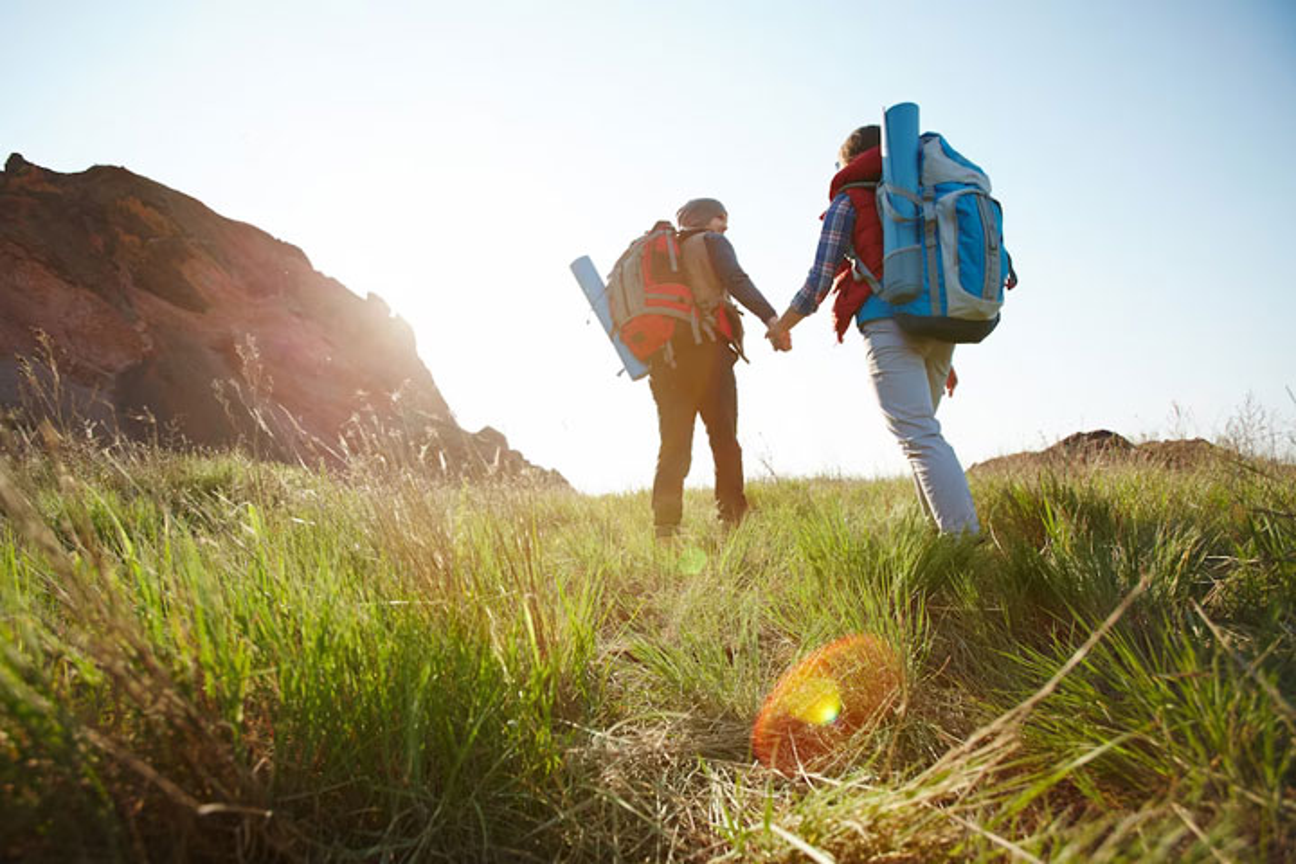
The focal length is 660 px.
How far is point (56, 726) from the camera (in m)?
0.965
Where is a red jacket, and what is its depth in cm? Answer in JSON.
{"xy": [859, 236], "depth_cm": 255.6}
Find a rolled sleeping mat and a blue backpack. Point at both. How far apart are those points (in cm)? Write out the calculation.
Rolled sleeping mat: pixel (900, 206), depth ≈ 237.2 cm
Blue backpack: pixel (947, 249), depth ≈ 228.8 cm
Difference in the image plane ≈ 22.2 cm
Depth difference = 237.2 - 228.8 = 8.4 cm
Straight-line distance = sqrt(difference in the image plane^2 + depth difference^2) = sqrt(22.2^2 + 8.4^2) = 23.7 cm
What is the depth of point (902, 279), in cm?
233.2
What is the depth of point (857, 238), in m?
2.568
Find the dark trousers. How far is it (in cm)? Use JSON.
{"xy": [675, 429], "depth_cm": 353.1}
